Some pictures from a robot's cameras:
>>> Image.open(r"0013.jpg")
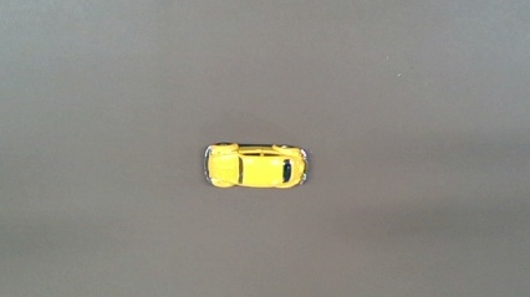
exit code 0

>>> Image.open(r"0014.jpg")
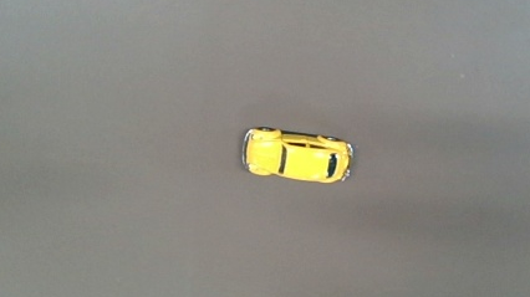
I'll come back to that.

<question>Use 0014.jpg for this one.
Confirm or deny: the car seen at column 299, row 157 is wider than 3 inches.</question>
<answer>No.</answer>
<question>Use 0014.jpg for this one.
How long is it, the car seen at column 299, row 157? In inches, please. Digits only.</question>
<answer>4.4</answer>
